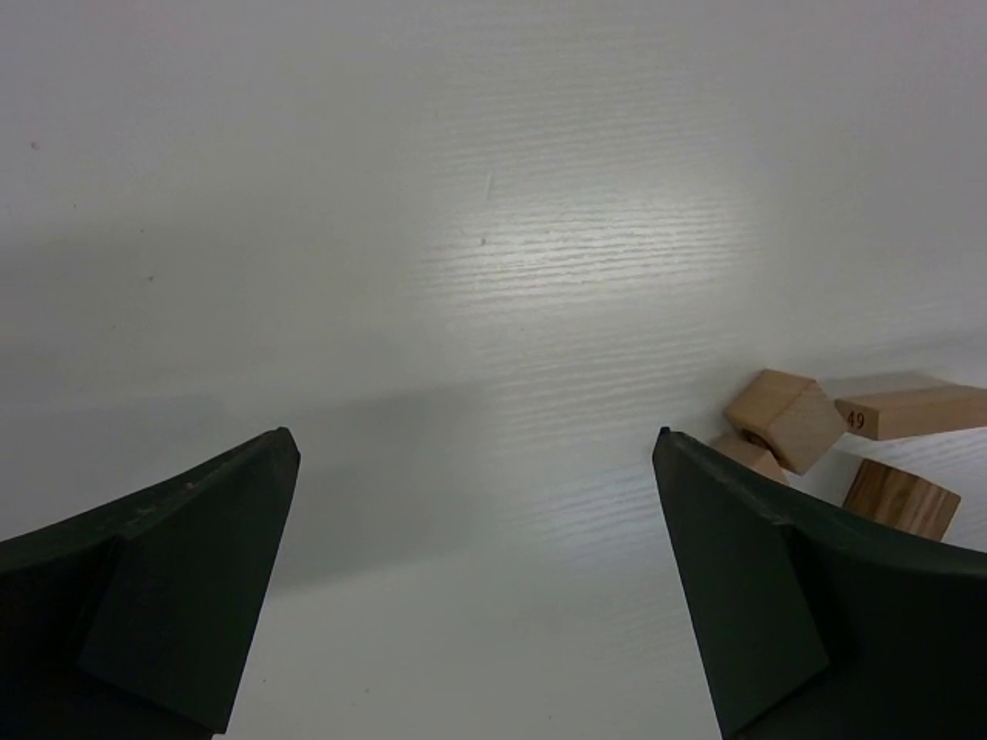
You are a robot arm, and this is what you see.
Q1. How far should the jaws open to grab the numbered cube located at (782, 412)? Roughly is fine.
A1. Approx. 41 mm

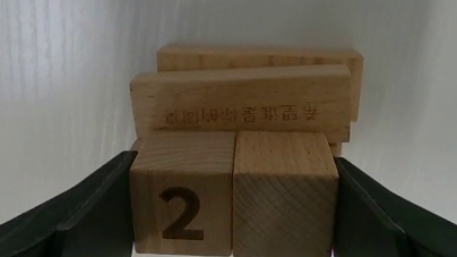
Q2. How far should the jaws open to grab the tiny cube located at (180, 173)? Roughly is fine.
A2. Approx. 29 mm

